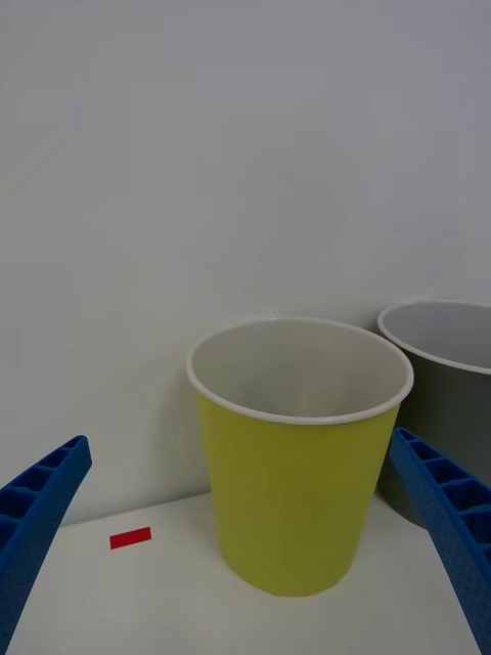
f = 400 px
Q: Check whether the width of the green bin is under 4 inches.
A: no
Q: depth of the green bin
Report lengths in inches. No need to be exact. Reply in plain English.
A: Roughly 12 inches from the viewpoint.
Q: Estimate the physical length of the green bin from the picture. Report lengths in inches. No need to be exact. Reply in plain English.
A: About 11 inches, I think.
